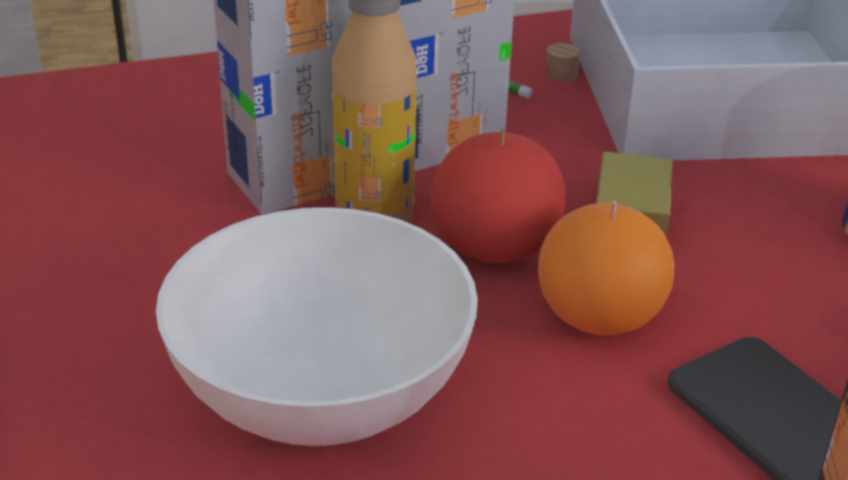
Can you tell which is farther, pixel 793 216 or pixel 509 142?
pixel 793 216

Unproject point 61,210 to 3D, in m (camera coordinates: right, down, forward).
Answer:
(-0.233, -0.019, 0.792)

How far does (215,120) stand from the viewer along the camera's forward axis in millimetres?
890

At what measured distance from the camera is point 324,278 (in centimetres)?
69.7

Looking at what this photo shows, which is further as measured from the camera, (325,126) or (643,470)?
(325,126)

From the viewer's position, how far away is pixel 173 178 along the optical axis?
0.826 m

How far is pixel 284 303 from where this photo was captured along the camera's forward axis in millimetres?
691

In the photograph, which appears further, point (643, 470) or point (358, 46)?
point (358, 46)

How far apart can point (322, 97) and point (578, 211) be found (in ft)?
0.604

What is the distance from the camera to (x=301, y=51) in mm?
742

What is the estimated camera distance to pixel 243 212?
2.609 ft

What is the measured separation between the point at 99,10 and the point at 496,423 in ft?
8.137

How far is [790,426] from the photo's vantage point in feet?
2.076

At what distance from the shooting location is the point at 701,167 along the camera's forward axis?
85.2 cm

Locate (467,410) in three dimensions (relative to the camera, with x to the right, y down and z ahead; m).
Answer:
(0.023, 0.090, 0.649)

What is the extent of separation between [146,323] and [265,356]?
0.079 meters

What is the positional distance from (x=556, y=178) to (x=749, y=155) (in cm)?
20.3
